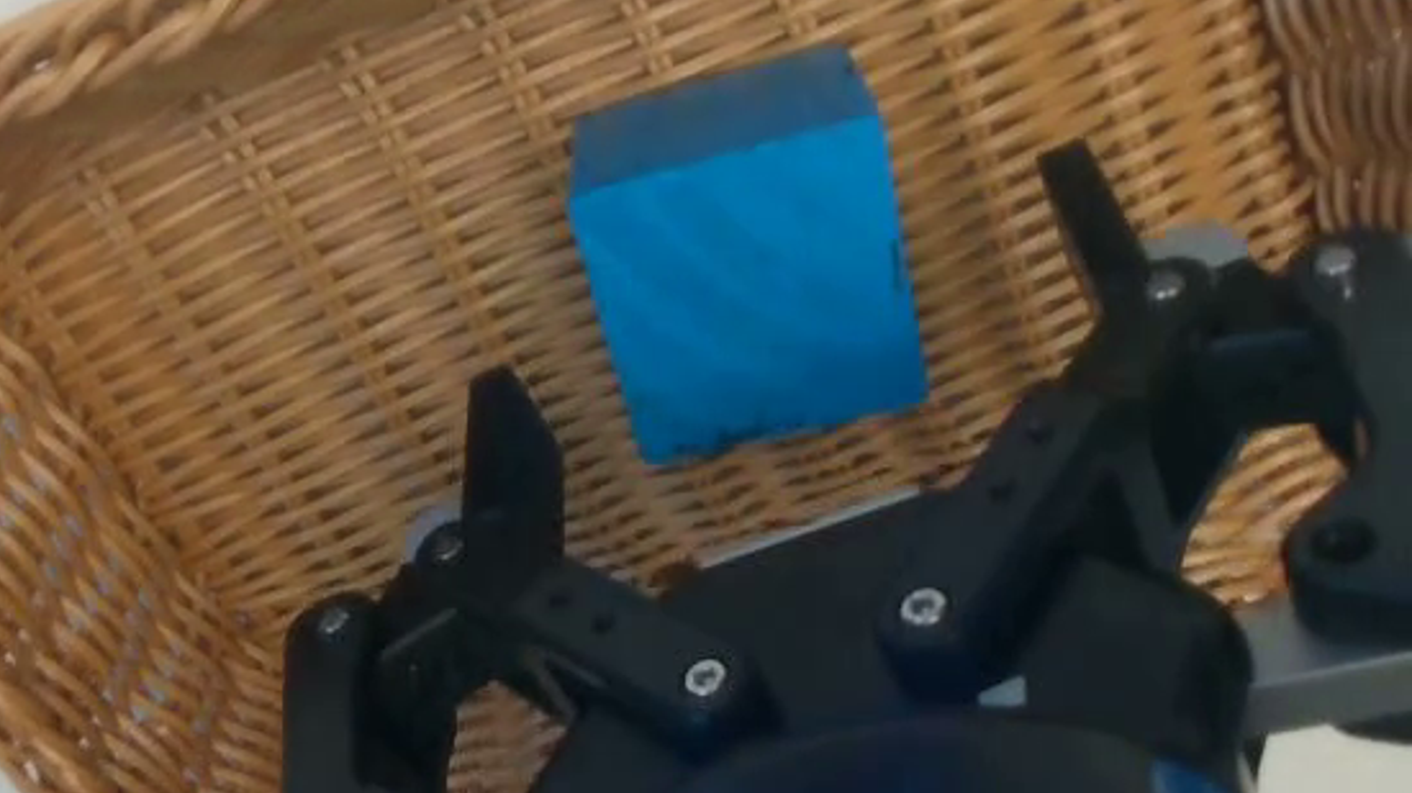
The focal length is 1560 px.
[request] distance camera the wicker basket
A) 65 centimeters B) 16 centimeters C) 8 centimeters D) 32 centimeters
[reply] D
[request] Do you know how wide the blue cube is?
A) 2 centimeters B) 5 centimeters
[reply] B
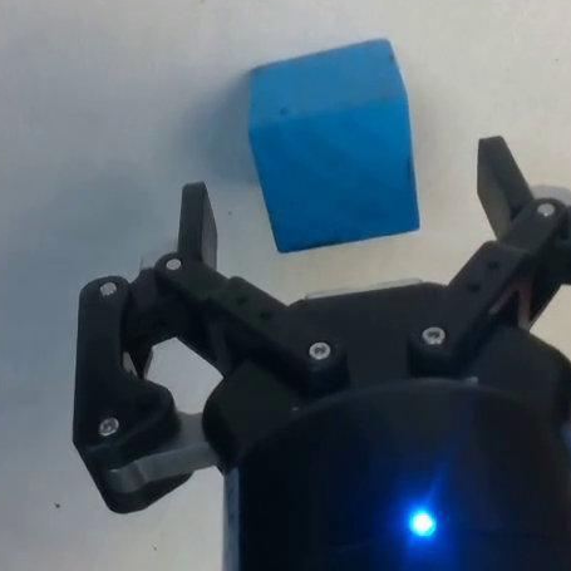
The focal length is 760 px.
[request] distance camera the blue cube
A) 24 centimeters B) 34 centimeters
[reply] A
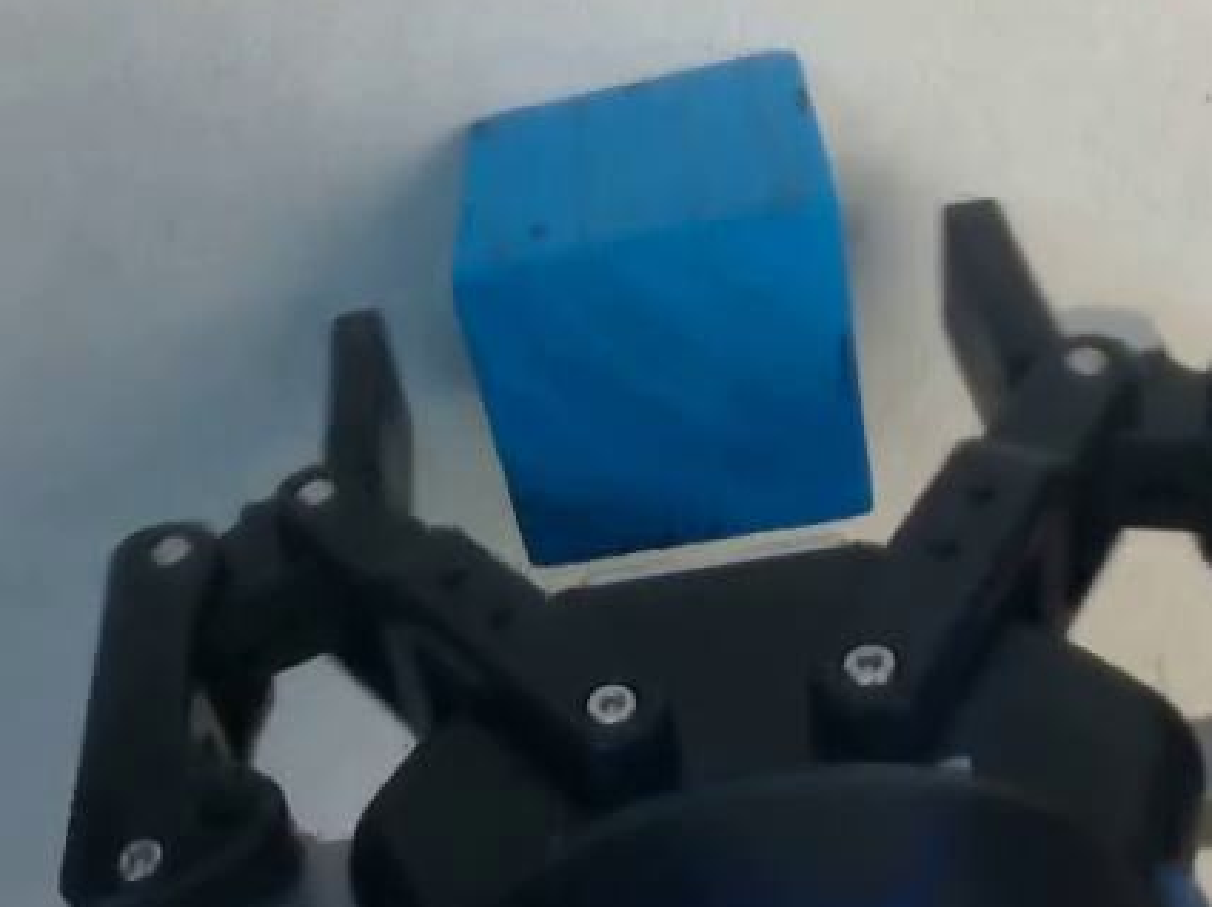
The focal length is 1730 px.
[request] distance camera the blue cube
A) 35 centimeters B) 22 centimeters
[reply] B
